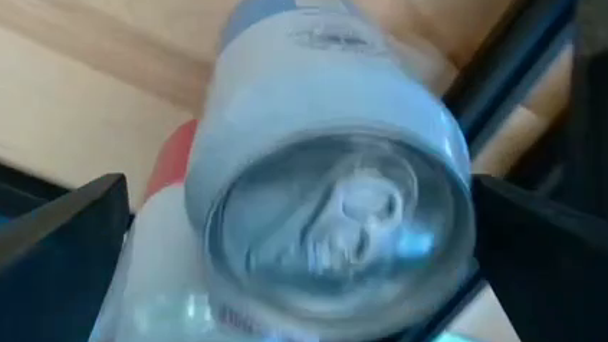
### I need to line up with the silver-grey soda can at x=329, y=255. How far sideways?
right by 0.5 centimetres

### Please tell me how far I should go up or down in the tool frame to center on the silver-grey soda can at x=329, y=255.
down by 0.9 centimetres

